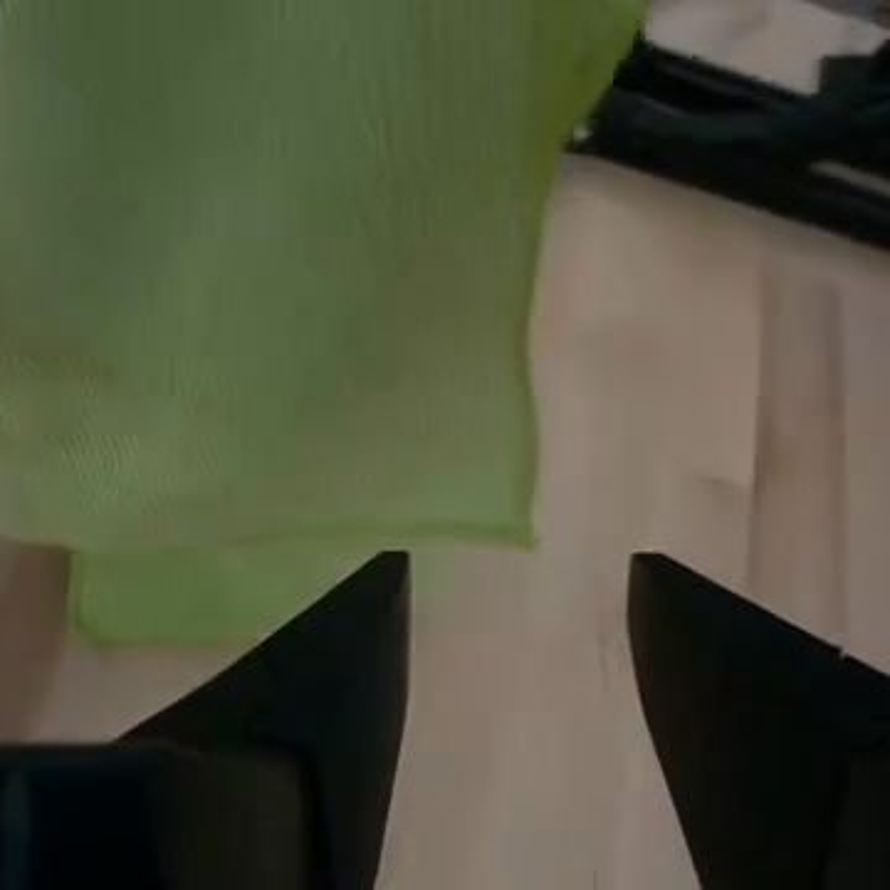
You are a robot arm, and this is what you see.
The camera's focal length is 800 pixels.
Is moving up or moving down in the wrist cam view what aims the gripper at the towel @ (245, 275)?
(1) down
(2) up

2

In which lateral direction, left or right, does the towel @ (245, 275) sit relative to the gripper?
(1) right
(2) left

2

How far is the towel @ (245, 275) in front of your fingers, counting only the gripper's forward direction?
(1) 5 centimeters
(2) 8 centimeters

1

